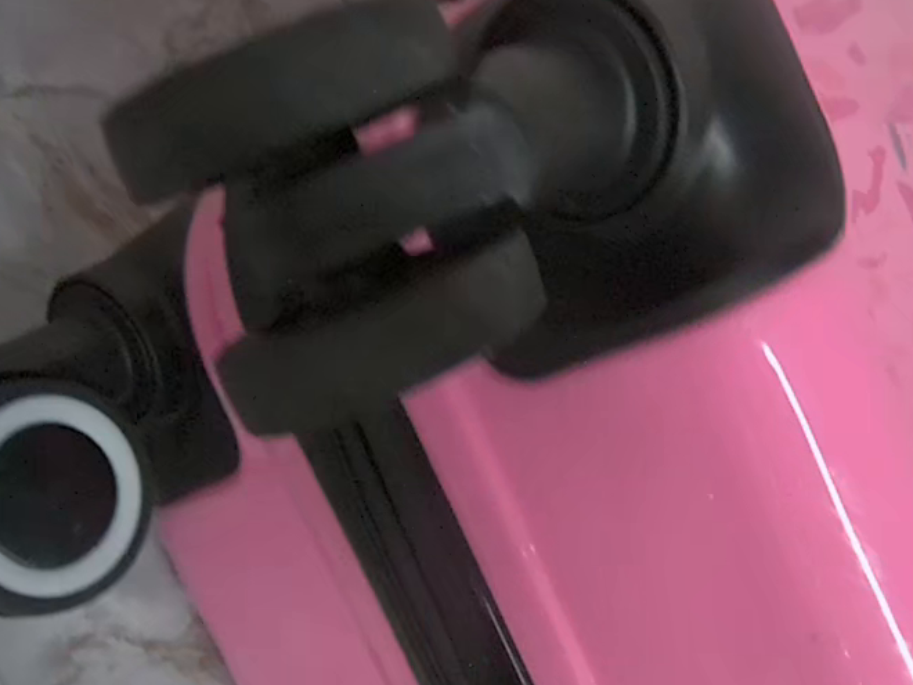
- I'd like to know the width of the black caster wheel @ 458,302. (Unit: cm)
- Best guess: 1.7 centimetres.
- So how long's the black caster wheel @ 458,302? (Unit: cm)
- About 5.1 centimetres, I think.
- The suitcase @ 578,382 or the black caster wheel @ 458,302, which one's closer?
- Looks like the black caster wheel.
